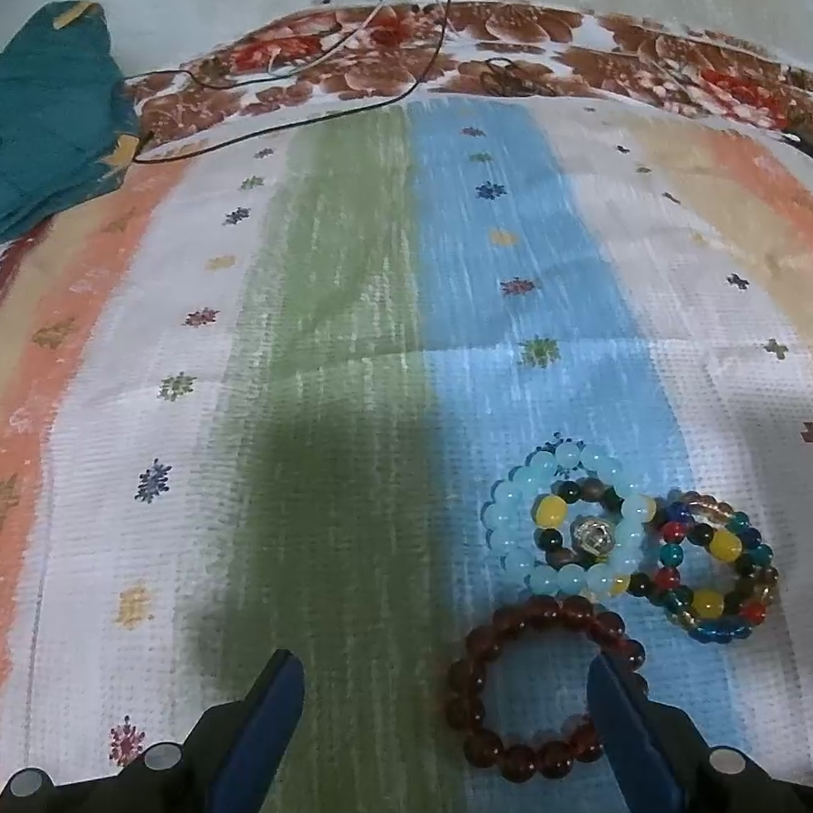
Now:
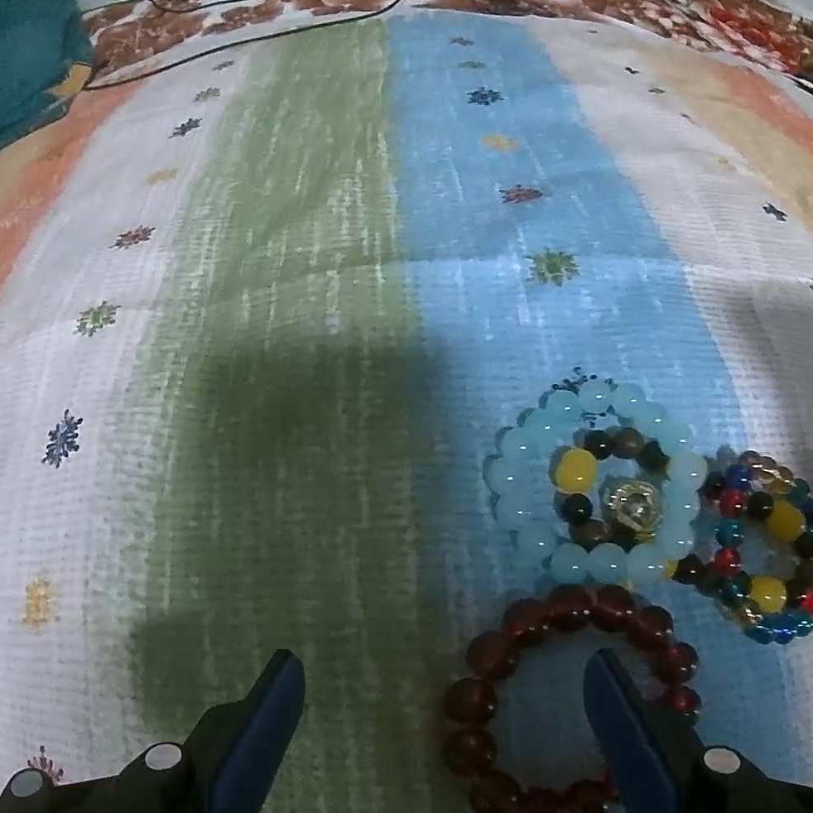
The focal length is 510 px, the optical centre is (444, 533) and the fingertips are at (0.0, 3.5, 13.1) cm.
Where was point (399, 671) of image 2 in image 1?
[415, 654]
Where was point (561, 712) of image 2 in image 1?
[537, 688]
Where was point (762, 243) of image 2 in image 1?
[723, 313]
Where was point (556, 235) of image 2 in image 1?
[544, 324]
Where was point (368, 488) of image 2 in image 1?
[396, 525]
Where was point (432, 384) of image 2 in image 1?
[445, 449]
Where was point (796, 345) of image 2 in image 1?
[746, 401]
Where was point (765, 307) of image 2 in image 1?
[721, 371]
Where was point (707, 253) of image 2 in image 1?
[671, 328]
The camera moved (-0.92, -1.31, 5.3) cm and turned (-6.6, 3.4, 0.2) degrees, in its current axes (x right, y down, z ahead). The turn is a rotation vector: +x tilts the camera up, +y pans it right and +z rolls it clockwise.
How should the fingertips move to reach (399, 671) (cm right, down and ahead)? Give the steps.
Match in image 1: (415, 654)
Lens distortion: small
With the camera's turn undone = (415, 654) rotated by (6.6, -3.4, -0.2) degrees = (386, 594)
Parallax in y = 594 - 671 = -77 px
Pixels from centre = 594 - 533 = 61 px
Depth = (focal length · move down - pixels from centre · move ahead) / parallax = (510 · (-1.31) - 61 · 5.3) / (-77) = (-668.1 - 323.3) / (-77) = -991.4 / (-77) = 12.9 cm
Right of the camera = (x - centre x) · depth / focal length = (399 - 444) · 12.9 / 510 = -1.1 cm
Down from the camera = (y - centre y) · depth / focal length = (671 - 533) · 12.9 / 510 = 3.5 cm
Offset = (right, down, depth) - fingertips = (-1.1, 3.5, 12.9) - (0.0, 3.5, 13.1) = (-1.1, 0.0, -0.2) cm
Between the fingers? yes
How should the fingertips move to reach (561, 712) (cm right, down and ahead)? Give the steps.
Match in image 1: (537, 688)
Lens distortion: small
With the camera's turn undone = (537, 688) rotated by (6.6, -3.4, -0.2) degrees = (504, 624)
Parallax in y = 624 - 712 = -88 px
Pixels from centre = 624 - 533 = 91 px
Depth = (focal length · move down - pixels from centre · move ahead) / parallax = (510 · (-1.31) - 91 · 5.3) / (-88) = (-668.1 - 482.3) / (-88) = -1150.4 / (-88) = 13.1 cm
Right of the camera ≈ 3.2 cm
Down from the camera ≈ 4.9 cm
Offset = (right, down, depth) - fingertips = (3.2, 4.9, 13.1) - (0.0, 3.5, 13.1) = (3.2, 1.4, 0.0) cm
Between the fingers? maybe
